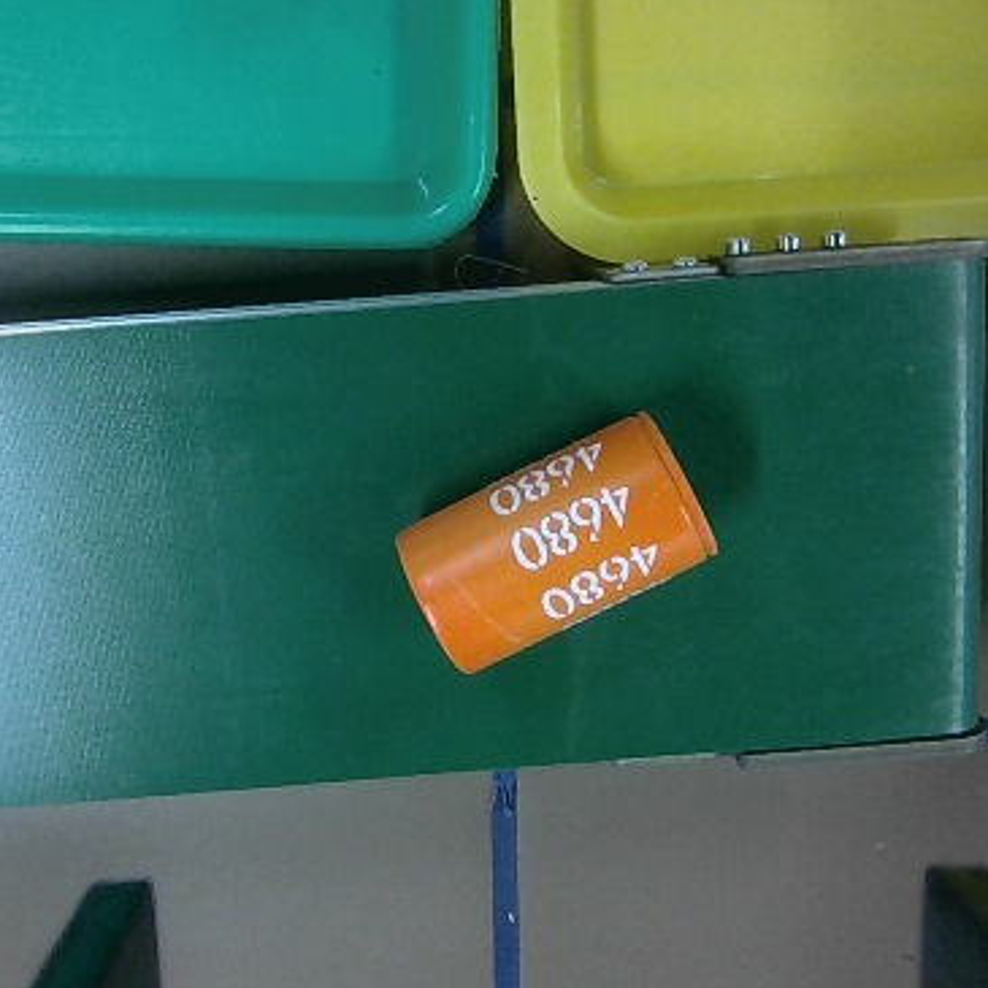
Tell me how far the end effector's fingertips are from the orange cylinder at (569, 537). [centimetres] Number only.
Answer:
19.4
